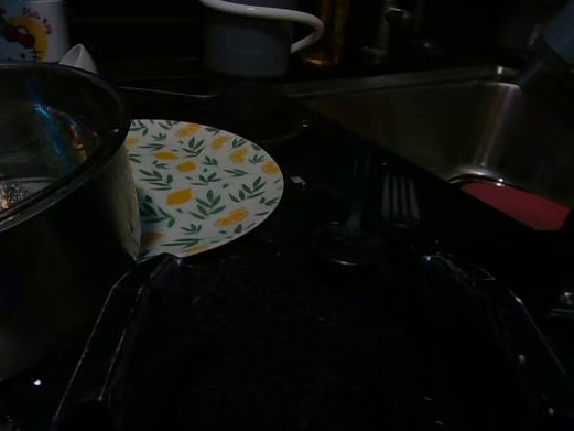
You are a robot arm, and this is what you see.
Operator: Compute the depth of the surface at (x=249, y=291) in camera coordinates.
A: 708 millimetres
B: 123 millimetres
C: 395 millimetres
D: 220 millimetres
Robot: D
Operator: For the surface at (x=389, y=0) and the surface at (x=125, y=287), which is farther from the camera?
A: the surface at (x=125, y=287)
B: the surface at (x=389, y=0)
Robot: B
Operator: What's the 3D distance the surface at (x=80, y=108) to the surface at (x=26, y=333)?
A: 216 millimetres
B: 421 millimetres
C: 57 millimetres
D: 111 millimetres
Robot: D
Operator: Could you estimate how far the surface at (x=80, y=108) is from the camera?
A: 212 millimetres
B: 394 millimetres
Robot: A
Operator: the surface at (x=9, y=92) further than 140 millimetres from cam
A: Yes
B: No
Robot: A
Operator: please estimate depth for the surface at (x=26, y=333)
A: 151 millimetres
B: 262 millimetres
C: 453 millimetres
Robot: A
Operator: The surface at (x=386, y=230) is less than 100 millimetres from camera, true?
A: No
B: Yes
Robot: A
